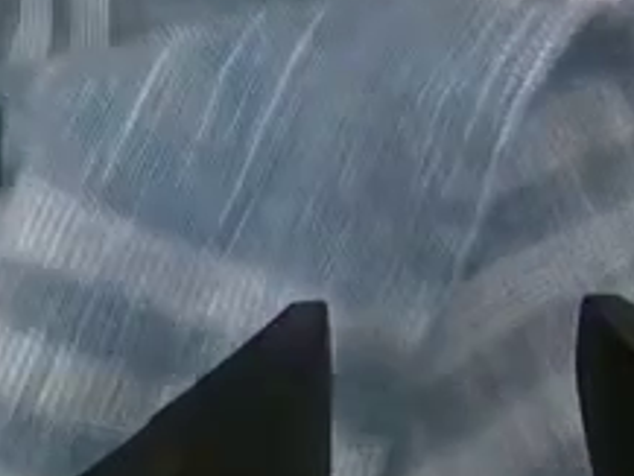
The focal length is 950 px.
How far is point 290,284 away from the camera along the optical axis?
0.150m

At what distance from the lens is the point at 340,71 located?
0.497 feet

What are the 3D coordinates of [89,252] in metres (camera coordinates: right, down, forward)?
(-0.036, 0.002, 0.151)

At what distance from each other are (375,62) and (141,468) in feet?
0.318

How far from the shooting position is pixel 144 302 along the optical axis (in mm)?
150

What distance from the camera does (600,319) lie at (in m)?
0.097

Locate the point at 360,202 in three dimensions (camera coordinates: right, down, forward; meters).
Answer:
(0.007, -0.006, 0.149)

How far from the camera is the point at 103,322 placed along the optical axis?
0.493ft

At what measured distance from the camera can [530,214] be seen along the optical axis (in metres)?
0.159

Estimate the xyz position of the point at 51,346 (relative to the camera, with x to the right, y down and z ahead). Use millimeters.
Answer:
(-41, 17, 150)

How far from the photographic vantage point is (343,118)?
0.491 ft

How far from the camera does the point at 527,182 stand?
0.158 metres

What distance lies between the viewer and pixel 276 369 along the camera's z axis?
8.5 cm
